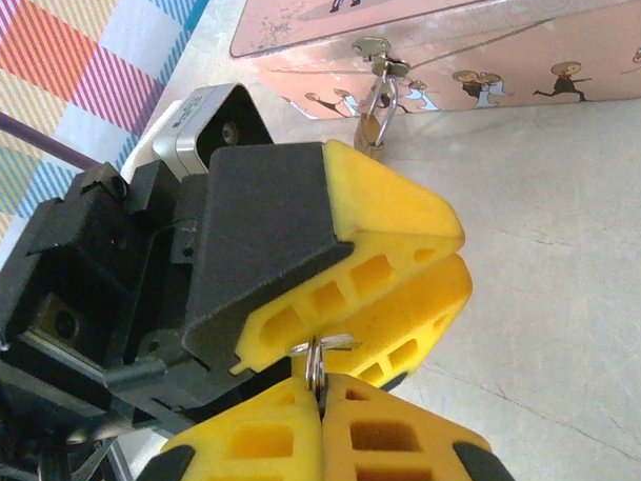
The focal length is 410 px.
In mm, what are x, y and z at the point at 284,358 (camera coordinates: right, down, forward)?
(-10, 34, 119)

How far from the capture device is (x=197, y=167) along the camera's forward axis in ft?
0.495

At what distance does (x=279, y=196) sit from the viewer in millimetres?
95

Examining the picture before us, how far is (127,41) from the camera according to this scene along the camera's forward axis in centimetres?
56.8

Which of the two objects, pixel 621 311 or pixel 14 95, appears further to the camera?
pixel 14 95

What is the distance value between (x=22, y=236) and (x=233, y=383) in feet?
0.195

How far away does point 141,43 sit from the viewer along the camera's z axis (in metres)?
0.580

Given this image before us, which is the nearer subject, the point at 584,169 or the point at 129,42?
the point at 584,169

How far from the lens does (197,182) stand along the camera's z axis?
0.120 meters

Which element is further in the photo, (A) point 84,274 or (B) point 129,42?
(B) point 129,42

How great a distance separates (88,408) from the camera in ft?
0.312

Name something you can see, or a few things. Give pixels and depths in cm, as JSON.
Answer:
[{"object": "pink tin", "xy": [532, 42], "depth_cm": 18.5}, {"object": "padlock", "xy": [372, 125], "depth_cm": 27.6}, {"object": "key", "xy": [320, 355], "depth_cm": 9.1}]

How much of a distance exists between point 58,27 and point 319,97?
425mm

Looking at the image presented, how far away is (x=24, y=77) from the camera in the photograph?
51.1cm

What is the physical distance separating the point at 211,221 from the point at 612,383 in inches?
7.33

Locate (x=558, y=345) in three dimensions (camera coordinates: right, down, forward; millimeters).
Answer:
(113, 50, 195)

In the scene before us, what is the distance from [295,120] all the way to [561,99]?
0.685ft

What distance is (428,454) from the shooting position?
0.060 meters
